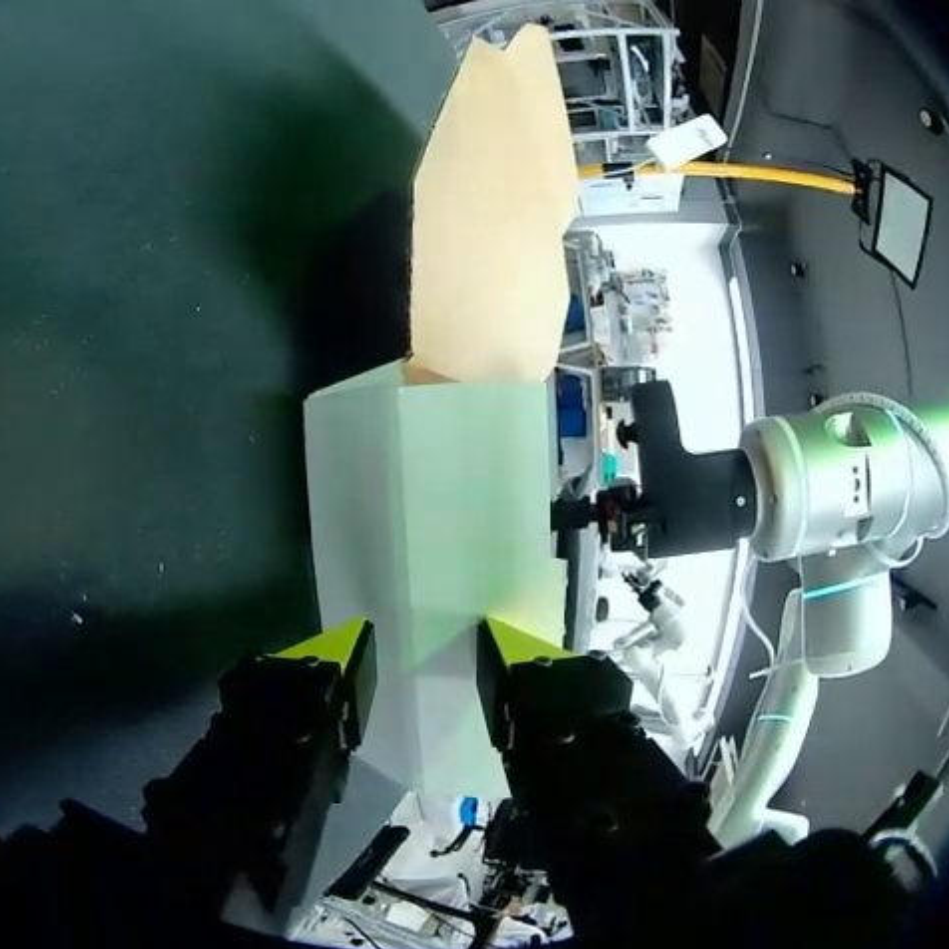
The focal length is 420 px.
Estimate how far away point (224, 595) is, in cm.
10.5
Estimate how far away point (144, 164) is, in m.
0.070
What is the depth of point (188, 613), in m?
0.093
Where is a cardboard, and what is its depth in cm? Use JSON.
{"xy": [431, 453], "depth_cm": 10.5}
